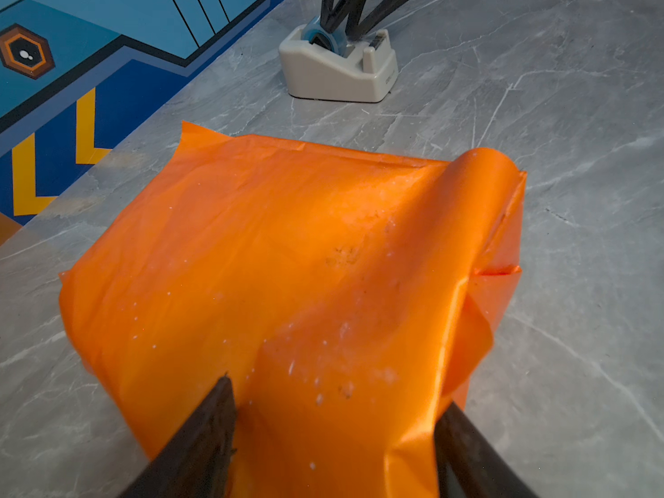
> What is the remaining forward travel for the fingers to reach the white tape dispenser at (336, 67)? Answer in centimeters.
26.1 cm.
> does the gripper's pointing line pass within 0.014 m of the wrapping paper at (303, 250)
no
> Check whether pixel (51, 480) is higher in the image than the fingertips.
No.
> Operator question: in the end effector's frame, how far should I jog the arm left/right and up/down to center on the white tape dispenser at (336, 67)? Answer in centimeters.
Go 0.6 cm to the right and 8.3 cm up.
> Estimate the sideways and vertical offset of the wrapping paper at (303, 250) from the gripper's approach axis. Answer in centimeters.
In the gripper frame, pointing the fingers straight at the wrapping paper at (303, 250) calls for a shift of 1.0 cm to the left and 2.7 cm up.
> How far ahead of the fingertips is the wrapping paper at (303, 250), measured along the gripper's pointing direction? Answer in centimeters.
It's 3.7 cm.
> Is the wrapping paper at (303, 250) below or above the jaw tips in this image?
In the image, the wrapping paper at (303, 250) is above the jaw tips.
